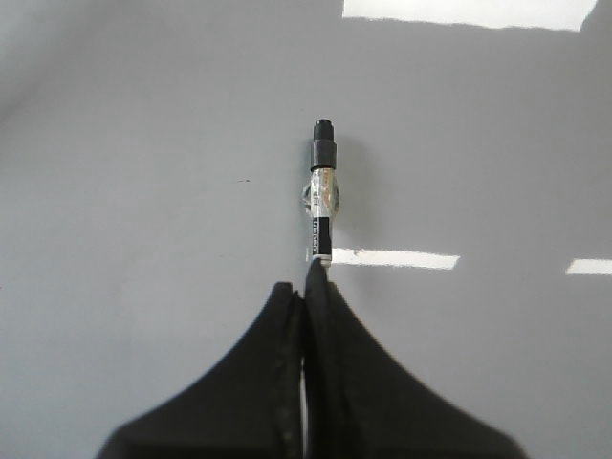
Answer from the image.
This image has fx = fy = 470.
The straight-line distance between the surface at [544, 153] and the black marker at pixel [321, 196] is twenty centimetres.
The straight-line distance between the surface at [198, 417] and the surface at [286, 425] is one centimetre.
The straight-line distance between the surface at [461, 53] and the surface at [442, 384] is twenty-eight centimetres.
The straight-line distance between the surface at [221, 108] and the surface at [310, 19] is eleven centimetres.
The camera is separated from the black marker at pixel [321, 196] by thirty-seven centimetres.
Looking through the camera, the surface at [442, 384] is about thirty-six centimetres away.
